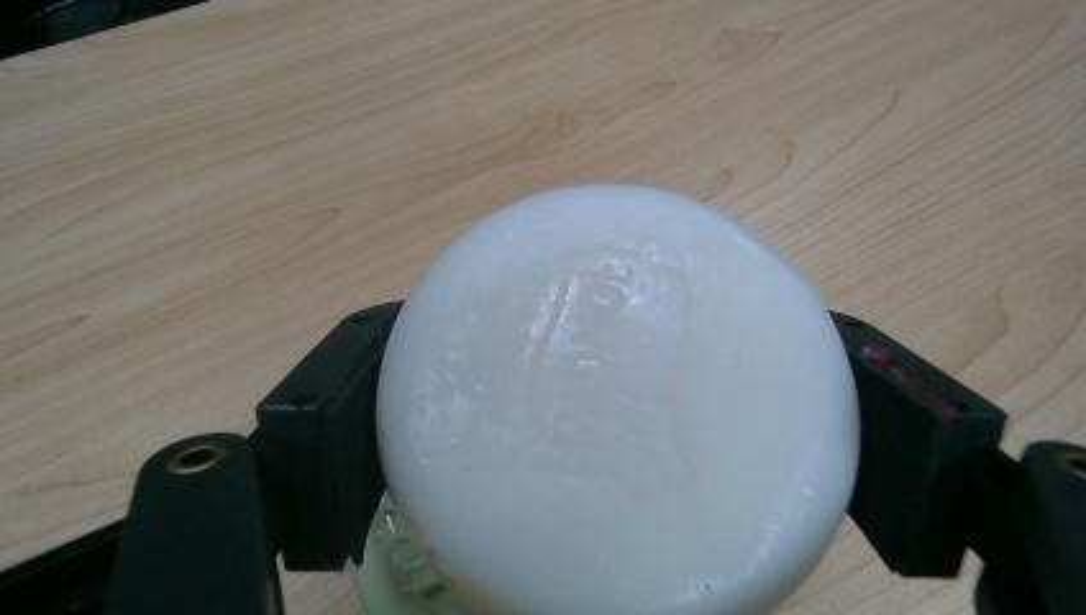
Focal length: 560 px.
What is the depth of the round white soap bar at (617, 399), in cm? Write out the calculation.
Real span ≈ 6.3 cm
Edge pixels: (380, 399), (854, 399)
Span in the image = 854 - 380 = 474 px
Distance = focal length · real span / span in the image = 560 · 6.3 / 474 = 7.4 cm
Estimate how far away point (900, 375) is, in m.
0.075
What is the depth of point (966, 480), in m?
0.068
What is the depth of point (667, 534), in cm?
6.5
